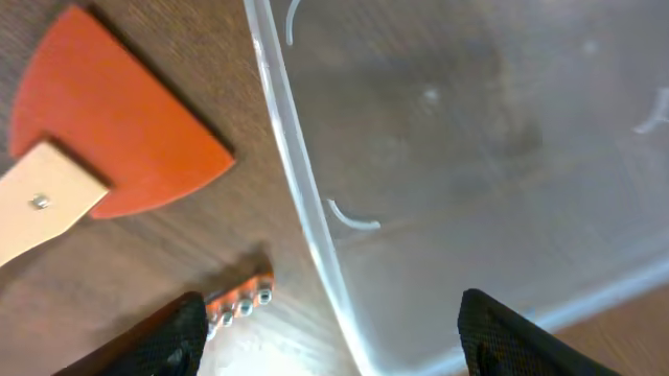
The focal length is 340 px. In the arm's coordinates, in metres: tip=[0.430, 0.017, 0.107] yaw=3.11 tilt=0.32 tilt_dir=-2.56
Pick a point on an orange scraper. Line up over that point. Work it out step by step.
Orange scraper: pixel (112, 147)
Going straight down, the gripper lands at: (283, 193)
Offset right in the picture ≈ -0.084 m
Offset up in the picture ≈ 0.031 m
Picture right, in the arm's axes = (cos(yaw), sin(yaw)) = (cos(3.11), sin(3.11)) = (-1.000, 0.032)
Picture up, in the arm's axes = (-sin(yaw), cos(yaw)) = (-0.032, -1.000)
Move = offset right × picture right + offset up × picture up = -0.084 × (-1.000, 0.032) + 0.031 × (-0.032, -1.000) = (0.083, -0.034) m
New position = tip + move = (0.430, 0.017) + (0.083, -0.034) = (0.513, -0.017) m
Length of the move = √(0.083² + (-0.034)²) = 0.090 m
Lined up before moving (within 0.02 m)? 0.090 ≥ 0.02, so no
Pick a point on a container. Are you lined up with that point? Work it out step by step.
Container: pixel (470, 113)
Going straight down, the gripper lands at: (283, 193)
Offset right in the picture ≈ 0.123 m
Offset up in the picture ≈ 0.048 m
Picture right, in the arm's axes = (cos(yaw), sin(yaw)) = (cos(3.11), sin(3.11)) = (-1.000, 0.032)
Picture up, in the arm's axes = (-sin(yaw), cos(yaw)) = (-0.032, -1.000)
Move = offset right × picture right + offset up × picture up = 0.123 × (-1.000, 0.032) + 0.048 × (-0.032, -1.000) = (-0.125, -0.044) m
New position = tip + move = (0.430, 0.017) + (-0.125, -0.044) = (0.305, -0.027) m
Length of the move = √((-0.125)² + (-0.044)²) = 0.133 m
Lined up (within 0.02 m)? 0.133 ≥ 0.02, so no
